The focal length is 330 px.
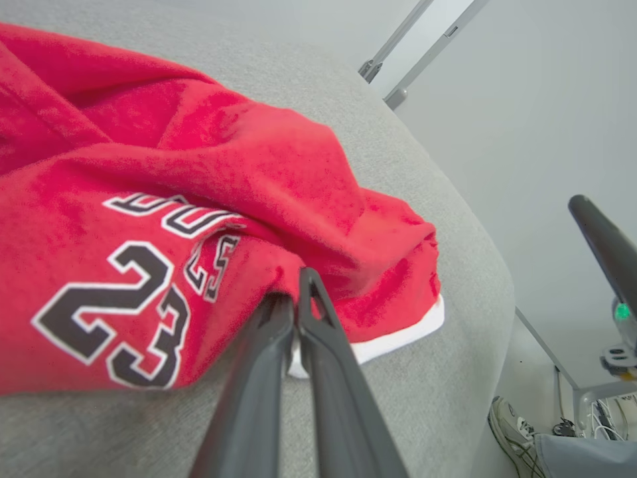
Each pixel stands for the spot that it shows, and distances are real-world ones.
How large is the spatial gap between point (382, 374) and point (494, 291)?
25.7 cm

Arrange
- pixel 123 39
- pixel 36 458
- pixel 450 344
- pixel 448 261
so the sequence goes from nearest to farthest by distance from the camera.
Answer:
pixel 36 458
pixel 123 39
pixel 450 344
pixel 448 261

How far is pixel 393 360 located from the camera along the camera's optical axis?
0.23 meters

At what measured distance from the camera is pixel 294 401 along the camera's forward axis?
0.16m

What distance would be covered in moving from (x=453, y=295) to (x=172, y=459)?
0.954 feet

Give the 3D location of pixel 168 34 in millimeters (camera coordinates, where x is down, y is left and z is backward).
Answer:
(-177, 129, -266)

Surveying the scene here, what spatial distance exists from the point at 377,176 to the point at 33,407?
0.33 meters

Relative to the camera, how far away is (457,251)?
401 mm

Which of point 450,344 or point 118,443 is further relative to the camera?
point 450,344

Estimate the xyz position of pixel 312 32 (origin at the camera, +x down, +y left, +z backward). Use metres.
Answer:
(-0.516, 0.014, -0.796)

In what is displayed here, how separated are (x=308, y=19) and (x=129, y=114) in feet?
2.66

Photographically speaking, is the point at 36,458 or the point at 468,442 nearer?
the point at 36,458

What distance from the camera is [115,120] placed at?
0.12 m

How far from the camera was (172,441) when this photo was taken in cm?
12.4

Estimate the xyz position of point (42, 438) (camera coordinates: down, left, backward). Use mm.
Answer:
(65, 89, -98)

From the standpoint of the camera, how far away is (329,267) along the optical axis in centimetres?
12.5

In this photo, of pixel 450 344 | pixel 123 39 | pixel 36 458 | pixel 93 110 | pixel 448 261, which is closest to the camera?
pixel 36 458

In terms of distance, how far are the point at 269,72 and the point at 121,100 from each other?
0.26m

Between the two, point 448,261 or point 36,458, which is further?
point 448,261

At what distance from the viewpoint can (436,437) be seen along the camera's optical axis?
0.23 meters

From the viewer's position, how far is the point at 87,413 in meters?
0.11

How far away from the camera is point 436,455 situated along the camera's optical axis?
0.23 meters

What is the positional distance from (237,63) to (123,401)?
30.5 centimetres
